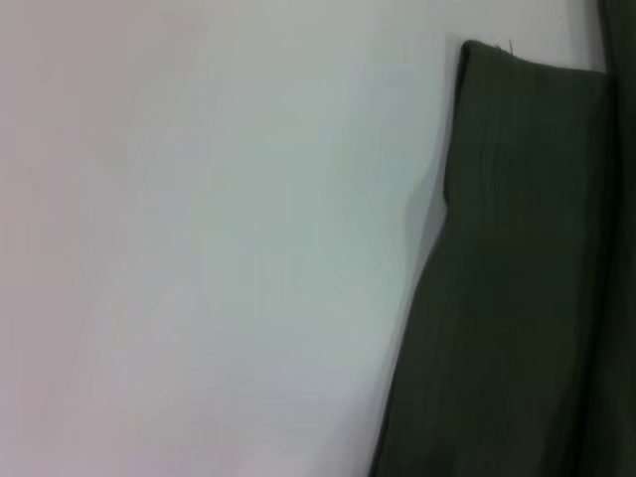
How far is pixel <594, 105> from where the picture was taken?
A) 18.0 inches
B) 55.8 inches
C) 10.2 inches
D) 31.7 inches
C
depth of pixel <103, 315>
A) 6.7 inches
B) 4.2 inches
A
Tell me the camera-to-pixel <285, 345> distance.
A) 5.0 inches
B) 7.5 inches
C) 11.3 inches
B
